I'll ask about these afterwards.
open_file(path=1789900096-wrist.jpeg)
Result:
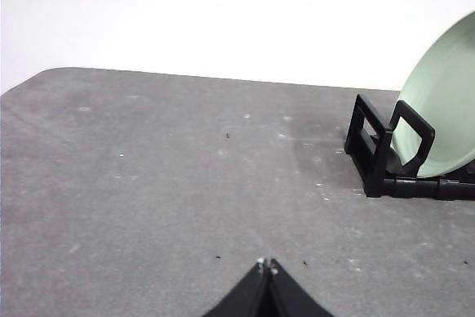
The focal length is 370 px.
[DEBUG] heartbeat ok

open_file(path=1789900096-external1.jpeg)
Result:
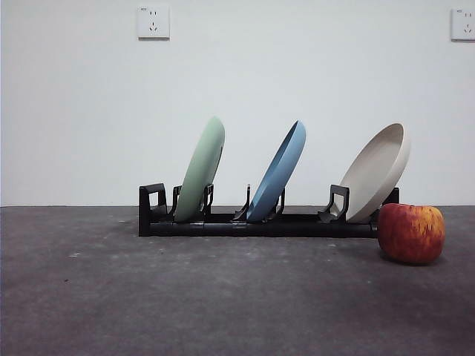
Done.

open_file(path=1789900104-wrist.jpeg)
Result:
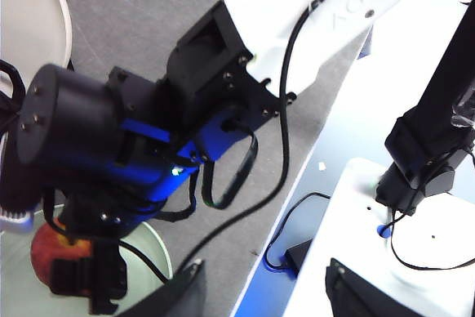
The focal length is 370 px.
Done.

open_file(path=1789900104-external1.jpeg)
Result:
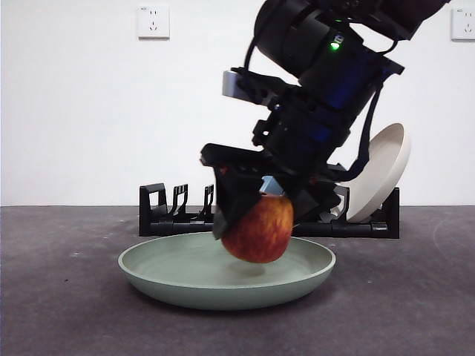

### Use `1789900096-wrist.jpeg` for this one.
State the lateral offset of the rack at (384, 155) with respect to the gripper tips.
right 12.6 centimeters

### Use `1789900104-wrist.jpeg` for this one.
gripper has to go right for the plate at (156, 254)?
nope

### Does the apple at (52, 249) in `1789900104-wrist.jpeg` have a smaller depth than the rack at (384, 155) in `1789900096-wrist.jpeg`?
yep

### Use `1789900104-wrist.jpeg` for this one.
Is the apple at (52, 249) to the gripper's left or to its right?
left

